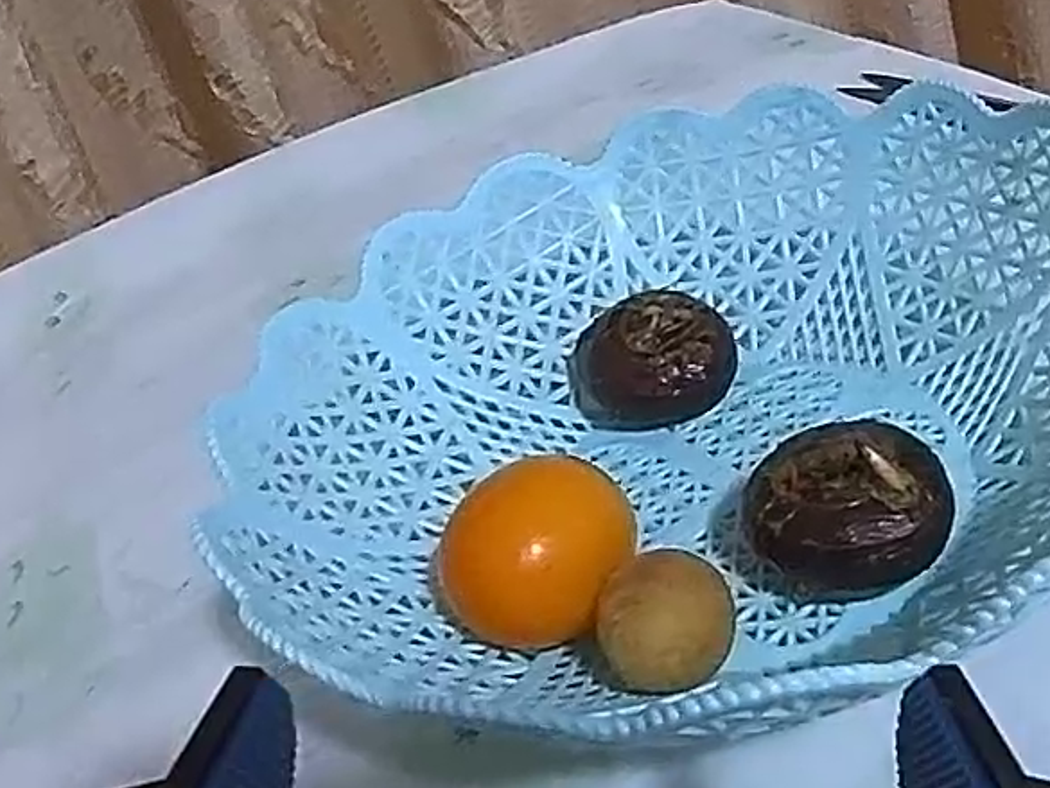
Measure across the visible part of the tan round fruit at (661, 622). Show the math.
Actual span ≈ 2.5 cm
Edge pixels: (595, 622), (735, 622)
Apparent span = 735 - 595 = 140 px
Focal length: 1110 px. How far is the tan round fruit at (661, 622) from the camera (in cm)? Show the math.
Distance = focal length · actual span / apparent span = 1110 · 2.5 / 140 = 19.8 cm
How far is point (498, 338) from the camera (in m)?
0.298
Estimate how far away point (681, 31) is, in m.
0.550
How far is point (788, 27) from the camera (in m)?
0.522
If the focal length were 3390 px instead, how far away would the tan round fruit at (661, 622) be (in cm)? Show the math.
Distance = focal length · actual span / apparent span = 3390 · 2.5 / 140 = 60.5 cm
